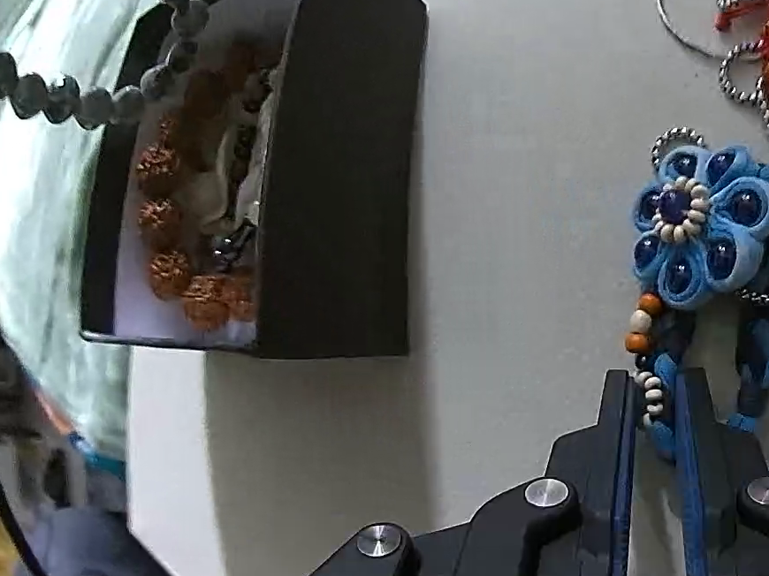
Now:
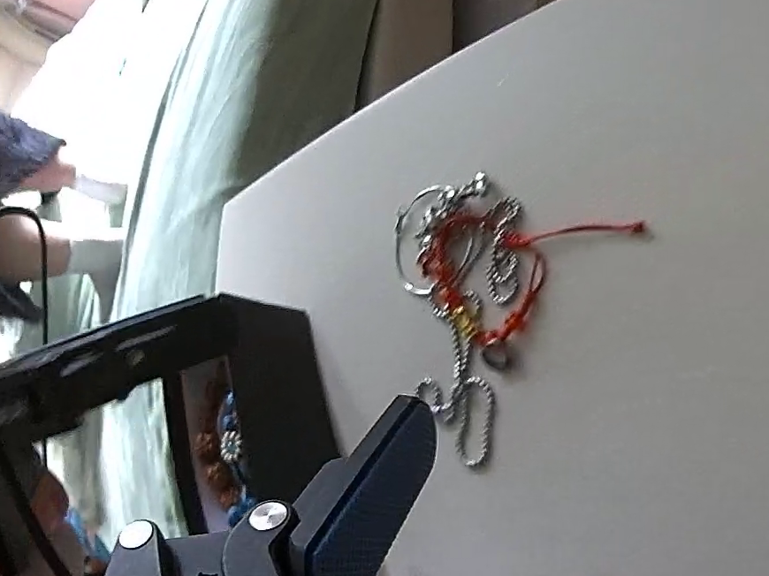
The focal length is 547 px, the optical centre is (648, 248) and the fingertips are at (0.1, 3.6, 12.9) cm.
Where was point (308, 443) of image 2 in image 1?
[375, 182]
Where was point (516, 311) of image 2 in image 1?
out of view
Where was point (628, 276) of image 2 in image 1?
out of view
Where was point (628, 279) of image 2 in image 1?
out of view
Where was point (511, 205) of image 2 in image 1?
out of view
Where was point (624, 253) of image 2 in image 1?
out of view
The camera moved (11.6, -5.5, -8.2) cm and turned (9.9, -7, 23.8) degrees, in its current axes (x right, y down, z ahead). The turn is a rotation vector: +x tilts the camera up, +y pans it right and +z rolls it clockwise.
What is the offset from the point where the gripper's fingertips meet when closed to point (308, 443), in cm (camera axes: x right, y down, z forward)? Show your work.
In image 1: (375, 182)
Lens distortion: too large to triangulate
Depth by eye ≈ 21.4 cm
Right of the camera ≈ -16.4 cm
Down from the camera ≈ 9.4 cm
Offset = (right, down, depth) − fingertips = (-16.4, 9.4, 21.4) − (0.1, 3.6, 12.9) = (-16.5, 5.8, 8.5) cm
Between the fingers? no
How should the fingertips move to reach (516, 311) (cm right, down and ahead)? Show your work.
In image 1: out of view, so can't triangulate
Depth by eye ≈ 20.6 cm
Right of the camera = (x − centre x) × depth / focal length = (516 − 648) × 20.6 / 547 = -5.0 cm
Down from the camera = (y − centre y) × depth / focal length = (311 − 248) × 20.6 / 547 = 2.4 cm
Offset = (right, down, depth) − fingertips = (-5.0, 2.4, 20.6) − (0.1, 3.6, 12.9) = (-5.1, -1.2, 7.7) cm
Between the fingers? no
